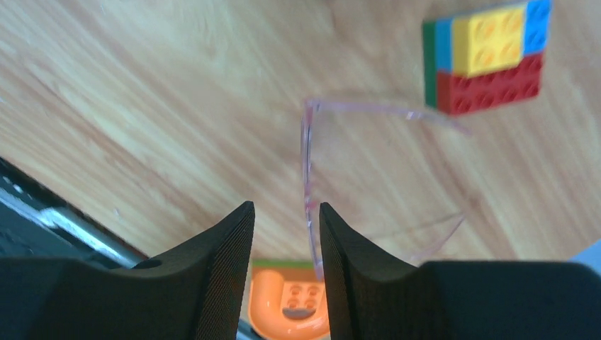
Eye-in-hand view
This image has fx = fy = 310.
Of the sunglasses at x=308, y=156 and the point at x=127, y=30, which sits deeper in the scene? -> sunglasses at x=308, y=156
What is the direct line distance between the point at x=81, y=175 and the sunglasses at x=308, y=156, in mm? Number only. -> 182
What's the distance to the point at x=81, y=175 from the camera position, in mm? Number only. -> 240
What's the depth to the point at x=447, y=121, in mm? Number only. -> 253
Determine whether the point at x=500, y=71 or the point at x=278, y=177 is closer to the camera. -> point at x=500, y=71
